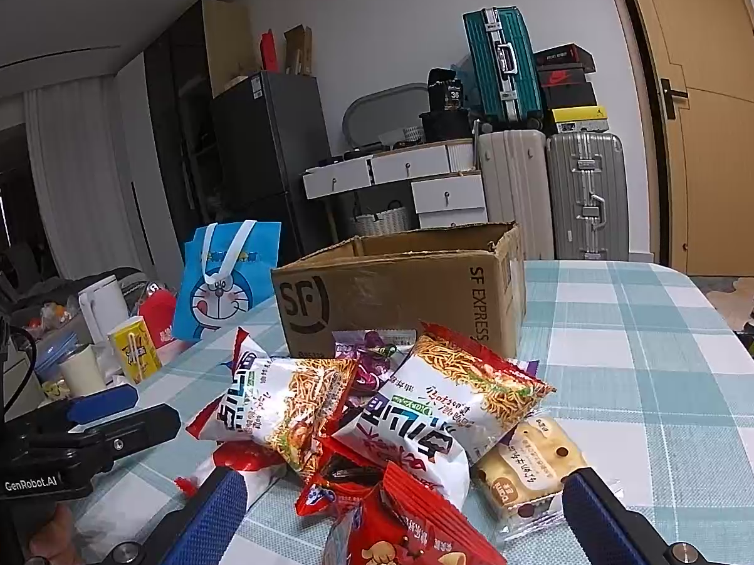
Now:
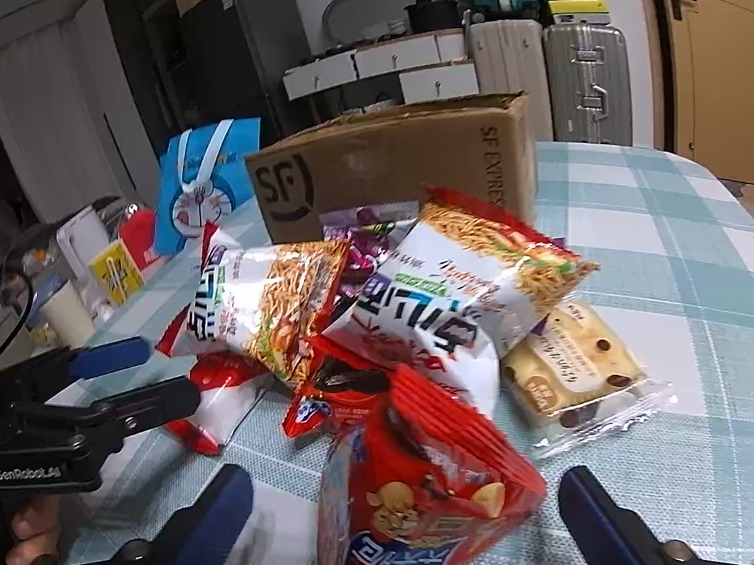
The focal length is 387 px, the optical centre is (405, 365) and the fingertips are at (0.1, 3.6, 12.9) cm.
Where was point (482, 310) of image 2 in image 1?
[456, 425]
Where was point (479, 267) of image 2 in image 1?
[456, 392]
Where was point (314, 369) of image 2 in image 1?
[323, 464]
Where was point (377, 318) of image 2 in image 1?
[376, 428]
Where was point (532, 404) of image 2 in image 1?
[497, 500]
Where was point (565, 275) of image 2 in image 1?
[524, 398]
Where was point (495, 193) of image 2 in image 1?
[480, 324]
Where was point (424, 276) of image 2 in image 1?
[413, 398]
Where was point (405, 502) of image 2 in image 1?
[388, 556]
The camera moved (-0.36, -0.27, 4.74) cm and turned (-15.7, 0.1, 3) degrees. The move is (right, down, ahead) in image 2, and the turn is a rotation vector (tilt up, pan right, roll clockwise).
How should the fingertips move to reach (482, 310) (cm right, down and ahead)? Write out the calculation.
In image 1: (456, 425)
Lens distortion: small
Without the rotation = (456, 425) rotated by (15.7, -0.1, -3) degrees = (455, 316)
Disparity in x = 455 - 482 = -27 px
Pixels from centre = 455 - 405 = 50 px
Depth = (focal length * move right - pixels from centre * move ahead) / disparity = (387 * (-0.36) - 50 * 4.74) / (-27) = (-139.32 - 237) / (-27) = -376.32 / (-27) = 13.9 cm
Right of the camera = (x - centre x) * depth / focal length = (482 - 405) * 13.9 / 387 = 2.8 cm
Down from the camera = (y - centre y) * depth / focal length = (310 - 365) * 13.9 / 387 = -2.0 cm
From the fingertips = (right, down, depth) - fingertips = (2.8, -2.0, 13.9) - (0.1, 3.6, 12.9) = (2.7, -5.6, 1.0) cm
Between the fingers? no
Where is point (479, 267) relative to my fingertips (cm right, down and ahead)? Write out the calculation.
In image 1: (456, 392)
Lens distortion: too large to triangulate
Depth by eye ~ 14.2 cm
Right of the camera = (x - centre x) * depth / focal length = (479 - 405) * 14.2 / 387 = 2.7 cm
Down from the camera = (y - centre y) * depth / focal length = (267 - 365) * 14.2 / 387 = -3.6 cm
From the fingertips = (right, down, depth) - fingertips = (2.7, -3.6, 14.2) - (0.1, 3.6, 12.9) = (2.6, -7.2, 1.3) cm
Between the fingers? no
